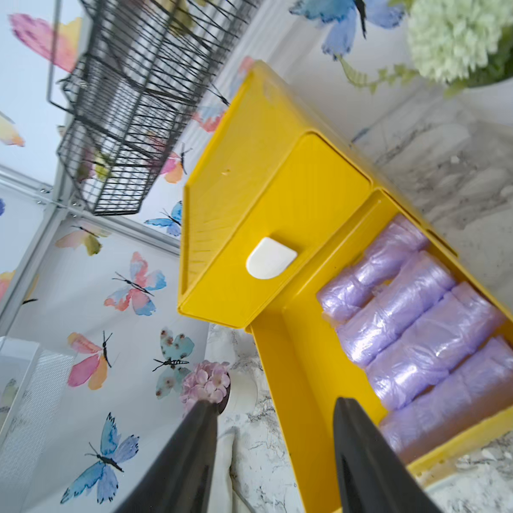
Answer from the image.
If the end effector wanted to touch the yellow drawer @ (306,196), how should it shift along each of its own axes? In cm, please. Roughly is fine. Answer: right by 3 cm, then up by 3 cm, then forward by 14 cm
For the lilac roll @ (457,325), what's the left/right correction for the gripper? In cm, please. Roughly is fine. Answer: right by 12 cm
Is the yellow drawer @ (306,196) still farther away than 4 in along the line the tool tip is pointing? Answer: yes
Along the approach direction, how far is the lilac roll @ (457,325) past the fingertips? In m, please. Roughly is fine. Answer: roughly 0.09 m
